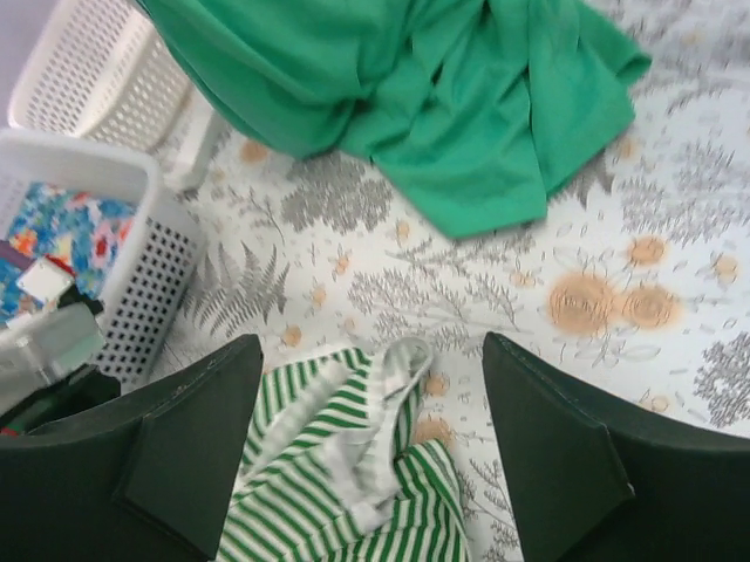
<question>State the distance between the gripper fingertips and the striped cloth at column 336, row 486. Use metres. A rough figure will do. Format: JSON</question>
<answer>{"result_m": 0.21}</answer>
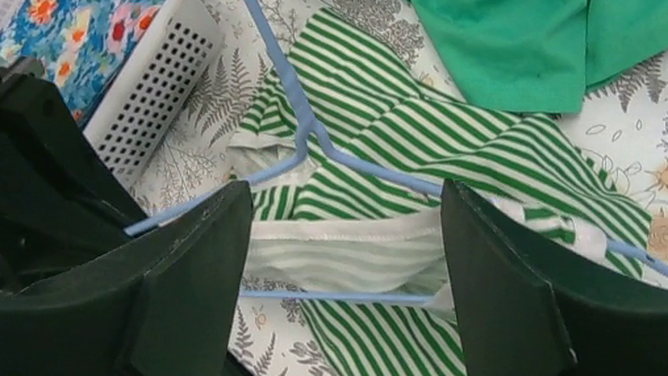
<question>State the distance between the gripper fingertips and the striped cloth at column 400, row 364. Use metres. A rough figure will do. Format: JSON</question>
<answer>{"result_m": 0.24}</answer>
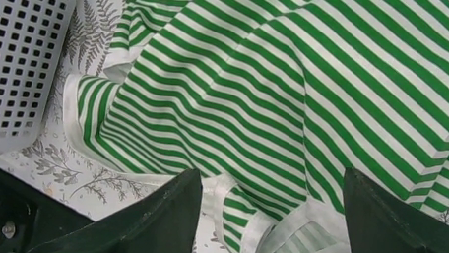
<question>State the distance between the gripper fingertips and the striped cloth at column 271, row 72. Use metres. A rough figure will do. Format: JSON</question>
<answer>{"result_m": 0.10}</answer>
